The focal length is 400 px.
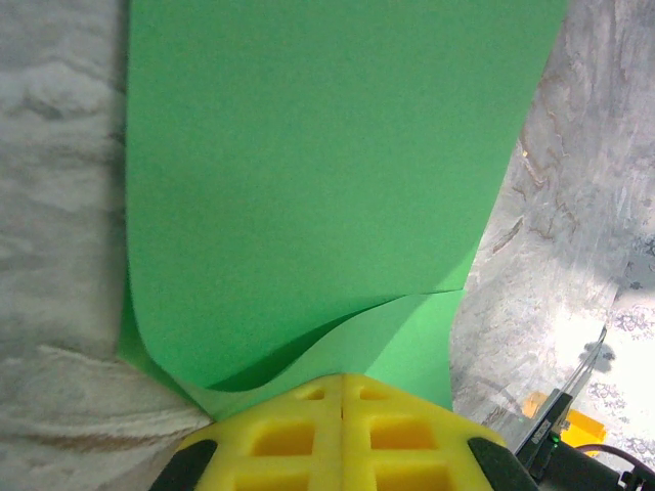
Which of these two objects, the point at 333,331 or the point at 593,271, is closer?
the point at 333,331

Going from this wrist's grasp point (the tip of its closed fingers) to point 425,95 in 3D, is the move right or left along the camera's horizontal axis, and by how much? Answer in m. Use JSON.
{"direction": "right", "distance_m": 0.018}

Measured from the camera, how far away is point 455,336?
14.1 cm

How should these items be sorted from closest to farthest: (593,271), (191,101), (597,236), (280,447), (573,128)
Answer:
(191,101)
(280,447)
(573,128)
(597,236)
(593,271)

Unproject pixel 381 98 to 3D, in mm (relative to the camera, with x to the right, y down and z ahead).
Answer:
(9, -27, 74)

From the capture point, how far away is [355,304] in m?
0.088

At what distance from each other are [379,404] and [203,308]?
0.122 ft

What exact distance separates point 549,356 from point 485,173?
0.234 m

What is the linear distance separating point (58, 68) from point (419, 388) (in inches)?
4.51

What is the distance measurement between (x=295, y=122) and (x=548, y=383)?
0.358 meters

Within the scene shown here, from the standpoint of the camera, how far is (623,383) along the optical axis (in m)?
0.587

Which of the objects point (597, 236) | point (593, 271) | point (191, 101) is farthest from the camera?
point (593, 271)

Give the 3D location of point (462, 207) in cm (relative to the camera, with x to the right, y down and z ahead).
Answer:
(3.6, -1.1, 11.2)

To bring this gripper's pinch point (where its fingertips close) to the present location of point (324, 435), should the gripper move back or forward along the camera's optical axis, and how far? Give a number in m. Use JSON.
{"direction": "back", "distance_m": 0.028}

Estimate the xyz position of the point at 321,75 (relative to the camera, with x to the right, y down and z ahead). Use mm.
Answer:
(-2, -27, 63)

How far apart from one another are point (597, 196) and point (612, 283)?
10.50 inches

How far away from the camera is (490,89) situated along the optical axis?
0.103m

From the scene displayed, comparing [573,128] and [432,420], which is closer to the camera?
[432,420]

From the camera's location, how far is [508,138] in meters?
0.120

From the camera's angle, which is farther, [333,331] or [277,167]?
[333,331]

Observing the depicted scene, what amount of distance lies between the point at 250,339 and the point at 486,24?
87mm

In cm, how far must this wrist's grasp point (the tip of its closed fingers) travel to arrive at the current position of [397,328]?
2.3

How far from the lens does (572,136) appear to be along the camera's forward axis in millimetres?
169

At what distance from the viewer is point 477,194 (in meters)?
0.116

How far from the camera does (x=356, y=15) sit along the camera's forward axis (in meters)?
0.064

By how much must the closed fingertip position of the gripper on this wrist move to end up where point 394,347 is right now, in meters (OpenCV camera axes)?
(0.015, -0.009, 0.012)

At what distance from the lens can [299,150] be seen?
65 mm
